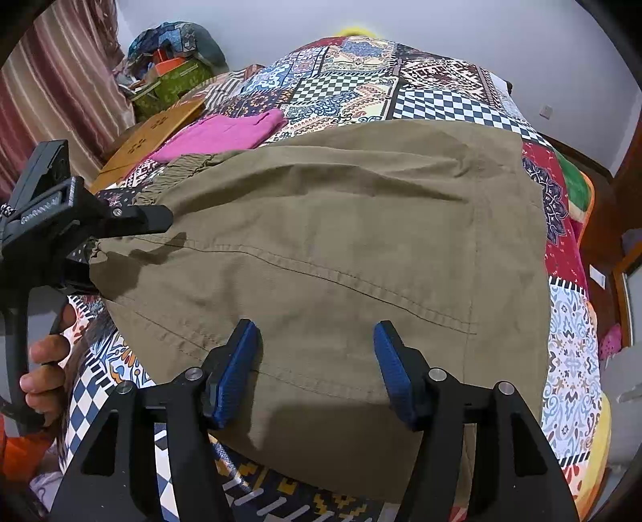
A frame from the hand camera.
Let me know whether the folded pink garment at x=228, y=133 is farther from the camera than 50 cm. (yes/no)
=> no
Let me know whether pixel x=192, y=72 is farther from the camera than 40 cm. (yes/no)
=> yes
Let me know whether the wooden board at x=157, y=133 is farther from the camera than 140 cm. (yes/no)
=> no
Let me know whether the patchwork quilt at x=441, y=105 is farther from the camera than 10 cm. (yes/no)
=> yes
